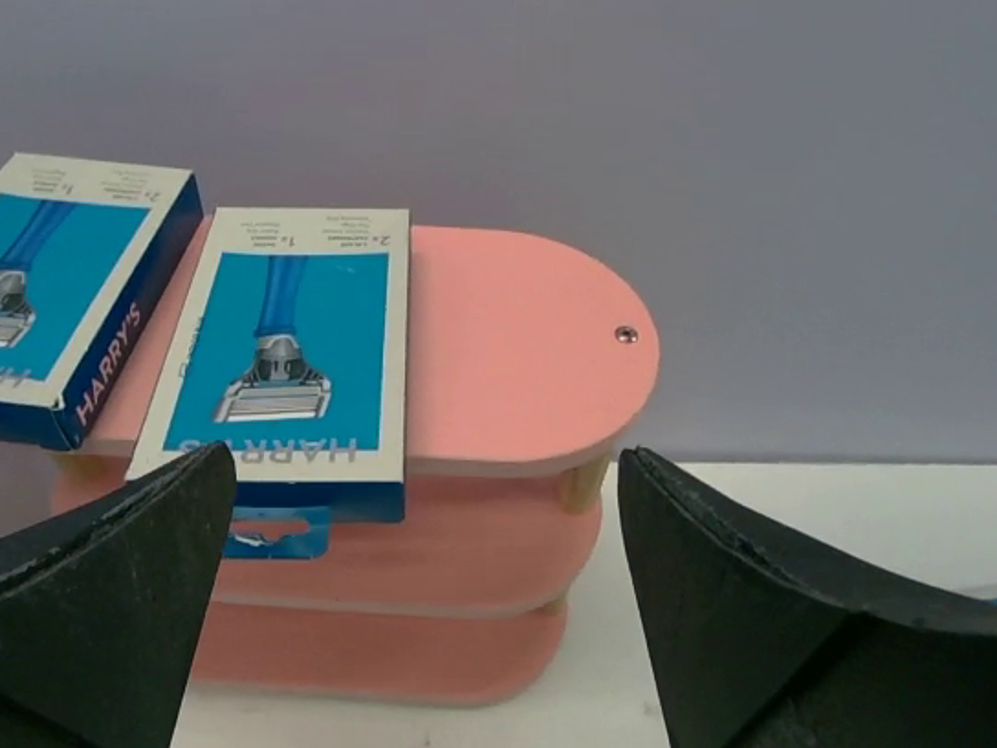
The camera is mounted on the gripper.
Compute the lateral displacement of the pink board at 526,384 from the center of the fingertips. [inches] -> 1.6 inches right
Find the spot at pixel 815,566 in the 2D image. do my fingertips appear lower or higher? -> Higher
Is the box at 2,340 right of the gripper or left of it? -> Left
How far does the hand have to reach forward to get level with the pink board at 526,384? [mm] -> About 152 millimetres
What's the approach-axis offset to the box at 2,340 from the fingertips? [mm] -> About 140 millimetres
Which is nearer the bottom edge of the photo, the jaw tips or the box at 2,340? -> The jaw tips
